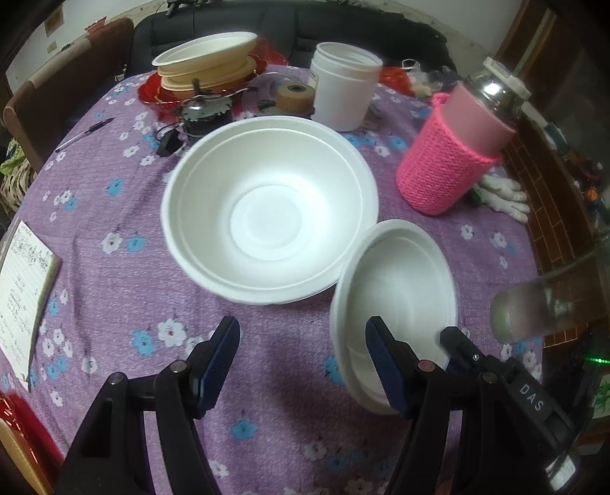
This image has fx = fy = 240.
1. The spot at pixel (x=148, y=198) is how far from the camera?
I'd say 20.0 cm.
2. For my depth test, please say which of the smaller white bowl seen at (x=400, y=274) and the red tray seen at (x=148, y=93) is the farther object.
The red tray is more distant.
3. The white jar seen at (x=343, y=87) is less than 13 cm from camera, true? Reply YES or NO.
NO.
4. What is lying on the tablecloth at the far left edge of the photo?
A pad of paper with writing on it is lying there.
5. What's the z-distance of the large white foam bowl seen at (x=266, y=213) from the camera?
Looks like 19.6 cm.
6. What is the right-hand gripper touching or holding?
A white bowl, by its rim
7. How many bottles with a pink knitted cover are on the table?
There is one bottle with a pink knitted cover.
